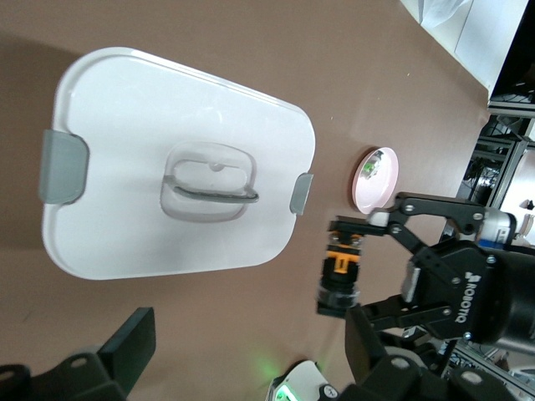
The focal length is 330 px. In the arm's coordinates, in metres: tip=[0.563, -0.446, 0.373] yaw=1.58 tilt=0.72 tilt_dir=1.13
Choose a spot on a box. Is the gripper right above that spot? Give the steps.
Box: pixel (125, 225)
Spot straight below the gripper: (121, 203)
Offset right in the image ≈ 0.000 m
Offset up in the image ≈ -0.026 m
Image right, in the arm's axes = (cos(yaw), sin(yaw)) = (cos(1.58), sin(1.58)) = (-0.009, 1.000)
Image up, in the arm's axes = (-sin(yaw), cos(yaw)) = (-1.000, -0.009)
Move = offset right × image right + offset up × image up = 0.000 × (-0.009, 1.000) + (-0.026) × (-1.000, -0.009) = (0.026, 0.000) m
Target = tip + move = (0.563, -0.446) + (0.026, 0.000) = (0.589, -0.446) m
Length of the move = √(0.026² + 0.000²) = 0.026 m
Lined up (within 0.02 m)? 0.026 ≥ 0.02, so no
